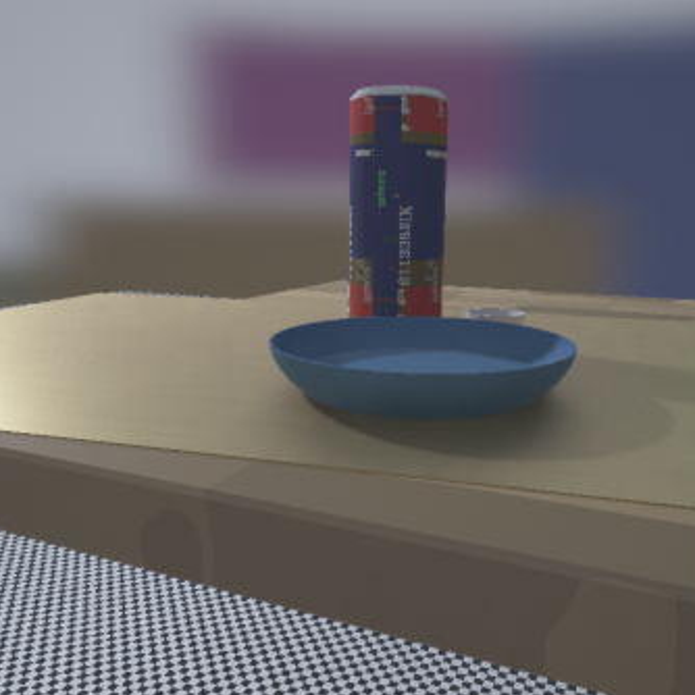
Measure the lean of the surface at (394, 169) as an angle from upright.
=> Around 0 degrees
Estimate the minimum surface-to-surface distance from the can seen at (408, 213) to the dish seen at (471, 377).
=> Around 0.014m
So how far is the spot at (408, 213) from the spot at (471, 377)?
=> Around 0.150m
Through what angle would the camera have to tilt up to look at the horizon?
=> Around 11 degrees
